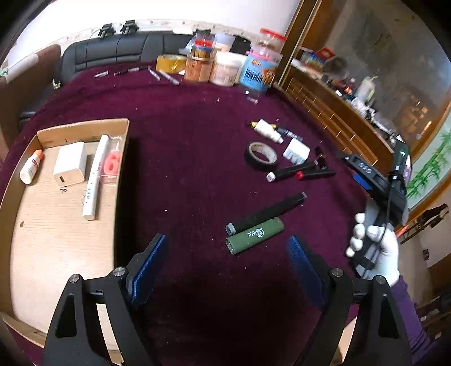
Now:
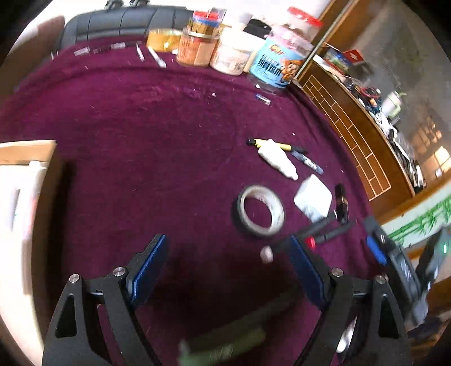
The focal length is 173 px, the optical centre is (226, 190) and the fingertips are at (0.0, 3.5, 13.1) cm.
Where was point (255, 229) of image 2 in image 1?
[260, 161]
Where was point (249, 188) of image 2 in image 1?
[253, 142]
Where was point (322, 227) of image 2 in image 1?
[307, 168]
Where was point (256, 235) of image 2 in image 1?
[261, 163]
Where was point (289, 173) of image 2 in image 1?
[277, 139]
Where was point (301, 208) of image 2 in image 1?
[288, 158]
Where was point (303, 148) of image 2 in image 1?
[285, 127]
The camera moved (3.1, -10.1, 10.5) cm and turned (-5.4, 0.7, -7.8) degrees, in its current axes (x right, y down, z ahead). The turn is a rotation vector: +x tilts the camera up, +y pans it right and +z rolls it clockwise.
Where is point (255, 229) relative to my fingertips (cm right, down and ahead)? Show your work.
Same point in image 1: (260, 161)
Lens distortion: small
Without the rotation = (260, 161) rotated by (5.4, -0.7, 7.8) degrees = (263, 149)
Disparity in y = 149 - 229 = -80 px
Pixels from centre = 149 - 190 = -41 px
Depth = (focal length * move down - pixels from centre * move ahead) / disparity = (173 * (-10.1) - (-41) * 10.5) / (-80) = (-1747.3 - (-430.5)) / (-80) = -1316.8 / (-80) = 16.5 cm
Right of the camera = (x - centre x) * depth / focal length = (255 - 226) * 16.5 / 173 = 2.8 cm
Down from the camera = (y - centre y) * depth / focal length = (229 - 190) * 16.5 / 173 = 3.7 cm
From the fingertips = (right, down, depth) - fingertips = (2.8, 3.7, 16.5) - (0.0, 3.5, 13.1) = (2.8, 0.2, 3.4) cm
Between the fingers? no
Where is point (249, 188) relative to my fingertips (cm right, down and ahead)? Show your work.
Same point in image 1: (253, 142)
Lens distortion: small
Without the rotation = (253, 142) rotated by (5.4, -0.7, 7.8) degrees = (259, 128)
Disparity in y = 128 - 188 = -60 px
Pixels from centre = 128 - 190 = -62 px
Depth = (focal length * move down - pixels from centre * move ahead) / disparity = (173 * (-10.1) - (-62) * 10.5) / (-60) = (-1747.3 - (-651)) / (-60) = -1096.3 / (-60) = 18.3 cm
Right of the camera = (x - centre x) * depth / focal length = (249 - 226) * 18.3 / 173 = 2.4 cm
Down from the camera = (y - centre y) * depth / focal length = (188 - 190) * 18.3 / 173 = -0.2 cm
From the fingertips = (right, down, depth) - fingertips = (2.4, -0.2, 18.3) - (0.0, 3.5, 13.1) = (2.4, -3.7, 5.2) cm
Between the fingers? no
